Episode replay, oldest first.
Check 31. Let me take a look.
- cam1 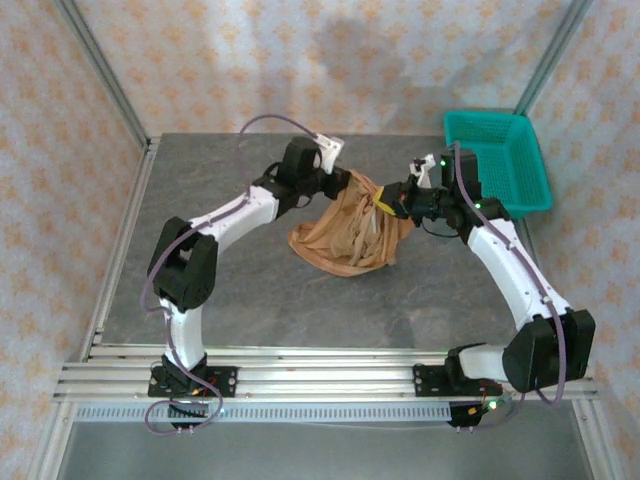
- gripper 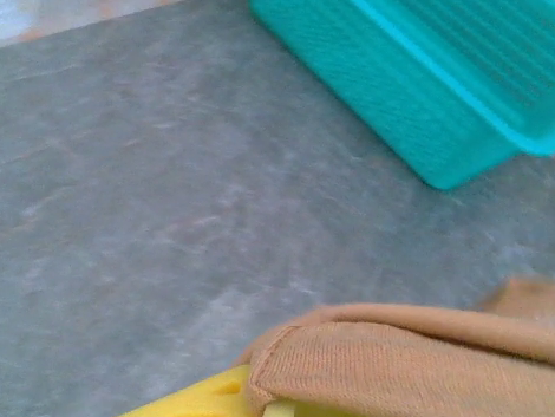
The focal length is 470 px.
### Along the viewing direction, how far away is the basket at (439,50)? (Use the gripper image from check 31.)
55.9 centimeters

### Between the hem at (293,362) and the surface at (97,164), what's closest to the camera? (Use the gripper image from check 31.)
the hem at (293,362)

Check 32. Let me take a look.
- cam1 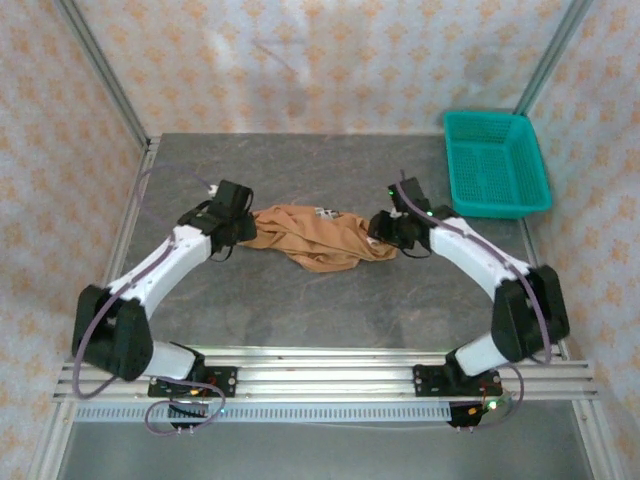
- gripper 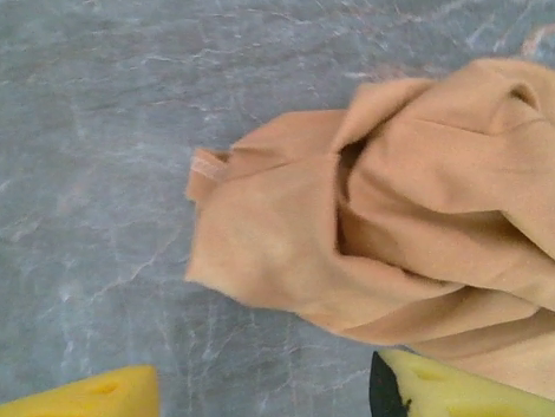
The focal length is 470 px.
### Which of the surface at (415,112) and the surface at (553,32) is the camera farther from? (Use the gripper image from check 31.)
the surface at (553,32)

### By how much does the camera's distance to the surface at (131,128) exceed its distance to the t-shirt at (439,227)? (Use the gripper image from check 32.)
5.4 centimeters

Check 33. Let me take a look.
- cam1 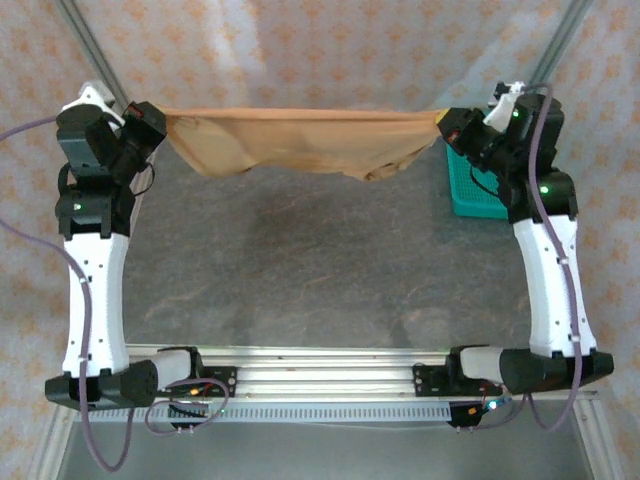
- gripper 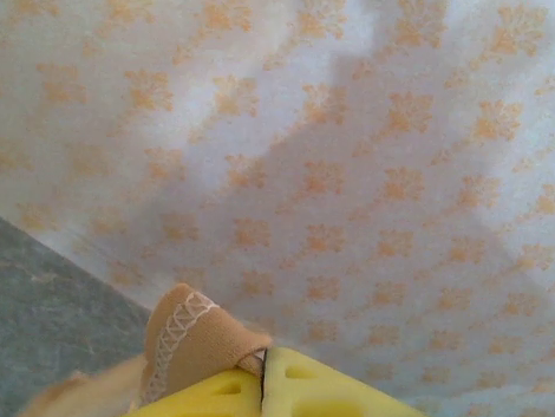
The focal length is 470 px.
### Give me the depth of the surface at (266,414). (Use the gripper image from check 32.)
20.7 centimeters

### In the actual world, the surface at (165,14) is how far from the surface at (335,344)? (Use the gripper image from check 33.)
53.9 centimeters

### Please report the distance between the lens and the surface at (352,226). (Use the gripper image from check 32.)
16.7 centimeters

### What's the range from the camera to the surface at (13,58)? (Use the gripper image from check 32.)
21.6 centimeters

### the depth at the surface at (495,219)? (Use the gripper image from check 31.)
42.9 centimeters

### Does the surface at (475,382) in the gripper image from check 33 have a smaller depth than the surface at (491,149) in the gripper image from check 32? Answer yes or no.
no

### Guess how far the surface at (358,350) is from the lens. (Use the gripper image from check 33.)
74.7 centimeters

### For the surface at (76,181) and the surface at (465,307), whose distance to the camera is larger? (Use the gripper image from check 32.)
the surface at (76,181)

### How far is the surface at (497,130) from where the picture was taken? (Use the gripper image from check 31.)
32.1 centimeters

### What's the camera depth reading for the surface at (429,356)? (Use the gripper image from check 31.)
6.6 centimeters

